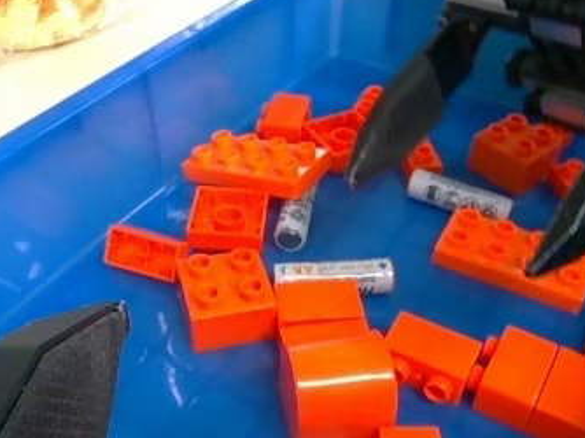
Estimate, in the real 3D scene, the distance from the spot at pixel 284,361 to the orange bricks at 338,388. 1.0 inches
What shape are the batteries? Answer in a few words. Slim cylinders
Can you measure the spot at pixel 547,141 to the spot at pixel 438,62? Straight line: 3.4 inches.
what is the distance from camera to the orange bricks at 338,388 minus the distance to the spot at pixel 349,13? -8.0 inches.
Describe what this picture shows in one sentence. Orange toy bricks and some batteries lie in a blue bin, with dark gripper fingers at the edges of the view.
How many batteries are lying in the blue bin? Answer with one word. Three
